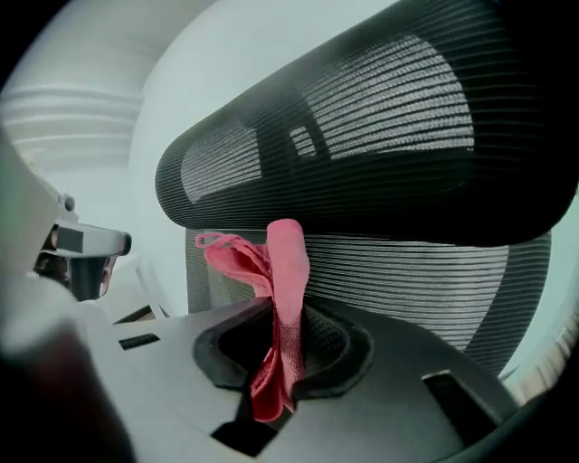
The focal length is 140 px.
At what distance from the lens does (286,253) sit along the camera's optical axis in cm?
9.6

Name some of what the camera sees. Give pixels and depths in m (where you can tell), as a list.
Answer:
- red cloth [276,290]: 0.089 m
- backrest [434,272]
- headrest [362,137]

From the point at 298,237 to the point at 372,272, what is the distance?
0.066 m

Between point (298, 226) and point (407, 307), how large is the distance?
0.108 meters

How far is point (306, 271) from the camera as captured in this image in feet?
0.311

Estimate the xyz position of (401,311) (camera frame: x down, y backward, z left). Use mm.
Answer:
(65, -80, -88)

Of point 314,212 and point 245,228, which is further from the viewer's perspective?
point 245,228

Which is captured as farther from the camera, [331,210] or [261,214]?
[261,214]

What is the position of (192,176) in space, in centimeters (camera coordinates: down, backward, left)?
(-6.5, -14.4, 12.1)

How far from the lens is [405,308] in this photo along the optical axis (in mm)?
78

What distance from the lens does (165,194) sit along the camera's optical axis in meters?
0.154

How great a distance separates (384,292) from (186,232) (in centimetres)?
35.7

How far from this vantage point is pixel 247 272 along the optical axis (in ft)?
0.360

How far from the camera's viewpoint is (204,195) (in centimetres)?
14.7

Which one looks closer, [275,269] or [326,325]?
[326,325]

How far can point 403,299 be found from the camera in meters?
0.080

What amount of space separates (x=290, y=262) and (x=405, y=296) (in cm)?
9.3

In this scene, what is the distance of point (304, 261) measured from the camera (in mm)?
96
